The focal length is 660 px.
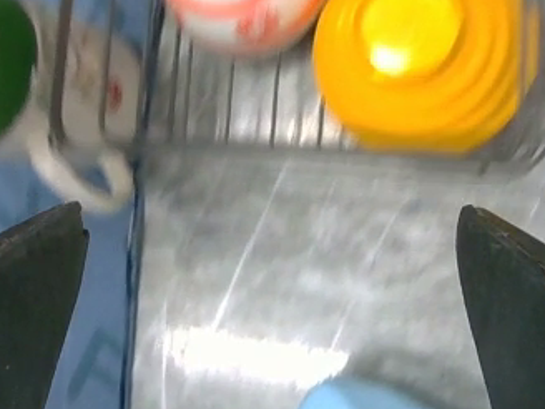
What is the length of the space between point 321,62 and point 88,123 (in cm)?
14.7

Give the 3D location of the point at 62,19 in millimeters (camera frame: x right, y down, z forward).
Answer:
(-115, -101, 351)

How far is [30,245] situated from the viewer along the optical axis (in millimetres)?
123

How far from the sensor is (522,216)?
0.37 metres

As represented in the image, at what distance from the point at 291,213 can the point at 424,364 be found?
119 mm

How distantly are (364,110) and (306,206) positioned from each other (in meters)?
0.09

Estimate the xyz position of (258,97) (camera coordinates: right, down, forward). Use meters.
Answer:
(-0.009, -0.071, 0.426)

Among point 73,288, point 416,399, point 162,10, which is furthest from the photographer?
point 162,10

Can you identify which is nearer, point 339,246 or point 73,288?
point 73,288

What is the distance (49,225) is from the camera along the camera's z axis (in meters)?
0.13

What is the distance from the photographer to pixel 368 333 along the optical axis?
15.63 inches

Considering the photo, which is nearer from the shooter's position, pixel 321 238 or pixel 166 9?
pixel 321 238

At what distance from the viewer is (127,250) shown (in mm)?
450

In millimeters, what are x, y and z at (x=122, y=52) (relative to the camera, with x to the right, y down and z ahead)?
(-101, -103, 436)

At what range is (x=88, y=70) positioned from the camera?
15.50 inches

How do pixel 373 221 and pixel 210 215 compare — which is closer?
pixel 373 221

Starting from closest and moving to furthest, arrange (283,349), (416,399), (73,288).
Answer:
(73,288) < (416,399) < (283,349)

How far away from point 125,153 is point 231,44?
113mm

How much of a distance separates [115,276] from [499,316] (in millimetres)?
367

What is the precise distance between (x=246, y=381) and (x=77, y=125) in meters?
0.19

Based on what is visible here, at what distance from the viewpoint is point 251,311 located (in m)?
0.42

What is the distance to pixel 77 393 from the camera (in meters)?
0.47

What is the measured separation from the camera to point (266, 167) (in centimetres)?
42.3
